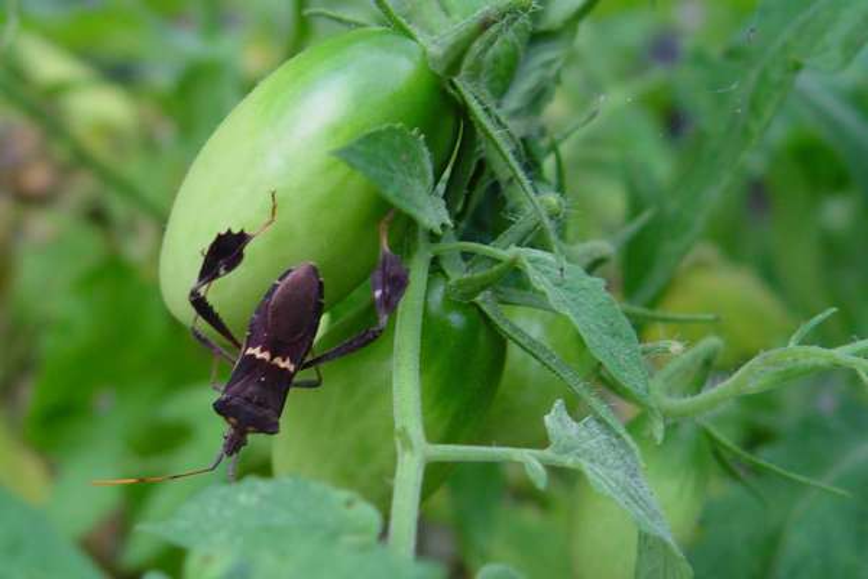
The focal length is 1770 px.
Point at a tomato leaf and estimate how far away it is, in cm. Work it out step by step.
Pixel: (609, 471)
Endpoints: (553, 408), (686, 563)
Size in the image = √((686 − 553)² + (563 − 408)²) = 204 px
Actual size ≈ 2.7 cm
Depth = focal length × actual size / size in the image = 1770 × 2.7 / 204 = 23.4 cm
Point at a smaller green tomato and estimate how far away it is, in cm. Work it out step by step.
Pixel: (363, 400)
Endpoints: (277, 472), (494, 330)
Size in the image = √((494 − 277)² + (472 − 330)²) = 259 px
Actual size ≈ 3.9 cm
Depth = focal length × actual size / size in the image = 1770 × 3.9 / 259 = 26.7 cm
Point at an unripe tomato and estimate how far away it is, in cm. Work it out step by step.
Pixel: (303, 171)
Endpoints: (172, 310), (415, 44)
Size in the image = √((415 − 172)² + (310 − 44)²) = 360 px
Actual size ≈ 5.2 cm
Depth = focal length × actual size / size in the image = 1770 × 5.2 / 360 = 25.6 cm
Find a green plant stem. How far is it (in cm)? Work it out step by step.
Pixel: (410, 404)
Endpoints: (404, 555), (418, 230)
Size in the image = √((418 − 404)² + (555 − 230)²) = 325 px
Actual size ≈ 4.4 cm
Depth = focal length × actual size / size in the image = 1770 × 4.4 / 325 = 24.0 cm
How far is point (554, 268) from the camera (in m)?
0.24
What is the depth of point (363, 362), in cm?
26.9
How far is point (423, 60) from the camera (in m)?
0.26
